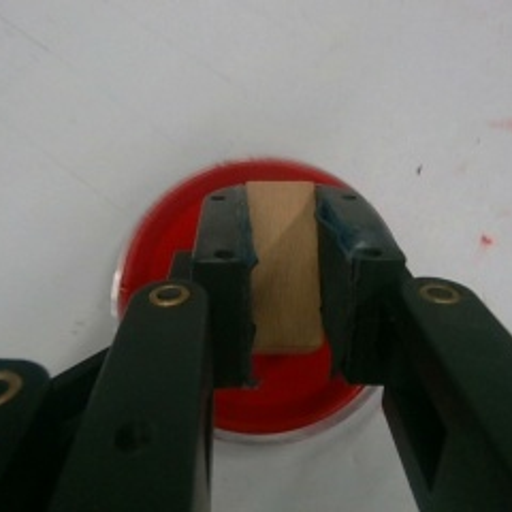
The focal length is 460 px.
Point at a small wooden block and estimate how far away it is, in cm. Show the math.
Location: (282, 199)
Endpoints: (280, 183), (289, 353)
Span in pixels = sqrt((289 - 280)^2 + (353 - 183)^2) = 170 px
Physical span: about 3.8 cm
Distance from the camera = focal length * physical span / span in pixels = 460 * 3.8 / 170 = 10.3 cm
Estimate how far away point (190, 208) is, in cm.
13.1
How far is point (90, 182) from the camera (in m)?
0.15
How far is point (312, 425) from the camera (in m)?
0.11
